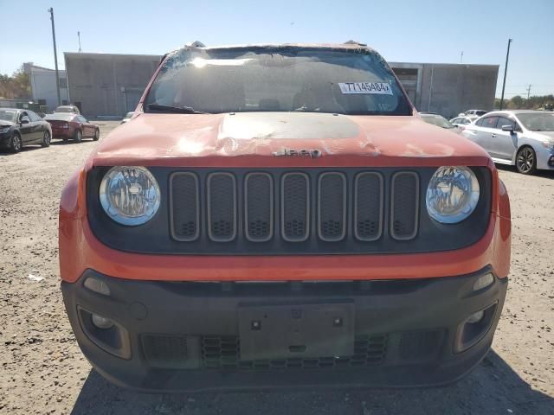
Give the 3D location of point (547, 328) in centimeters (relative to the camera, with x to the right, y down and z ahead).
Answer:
(198, 89, 306)

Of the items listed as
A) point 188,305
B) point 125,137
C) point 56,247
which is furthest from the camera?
point 56,247

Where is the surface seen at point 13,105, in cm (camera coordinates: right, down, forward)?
(-2846, -1108, 4500)

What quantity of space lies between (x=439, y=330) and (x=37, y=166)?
1161cm

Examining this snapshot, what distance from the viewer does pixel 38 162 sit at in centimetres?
1161

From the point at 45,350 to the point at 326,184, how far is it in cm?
218

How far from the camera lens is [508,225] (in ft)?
6.27

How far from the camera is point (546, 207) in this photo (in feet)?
22.9

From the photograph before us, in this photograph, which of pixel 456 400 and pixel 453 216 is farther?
pixel 456 400

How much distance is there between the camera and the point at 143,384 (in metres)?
1.77

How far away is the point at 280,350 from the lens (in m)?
1.70

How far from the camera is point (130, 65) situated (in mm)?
48344

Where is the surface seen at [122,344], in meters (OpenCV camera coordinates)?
(-0.65, 0.58, 1.77)

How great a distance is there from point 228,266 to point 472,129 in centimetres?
1281

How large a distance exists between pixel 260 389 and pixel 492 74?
56.4m

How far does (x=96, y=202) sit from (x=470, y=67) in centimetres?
5454

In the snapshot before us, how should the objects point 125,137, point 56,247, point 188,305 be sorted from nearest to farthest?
1. point 188,305
2. point 125,137
3. point 56,247

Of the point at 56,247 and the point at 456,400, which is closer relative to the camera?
the point at 456,400

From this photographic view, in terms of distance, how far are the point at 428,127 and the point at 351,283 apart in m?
1.09

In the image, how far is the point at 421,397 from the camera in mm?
2254

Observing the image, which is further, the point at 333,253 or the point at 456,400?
the point at 456,400

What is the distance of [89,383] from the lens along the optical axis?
236 cm

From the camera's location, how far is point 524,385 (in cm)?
238
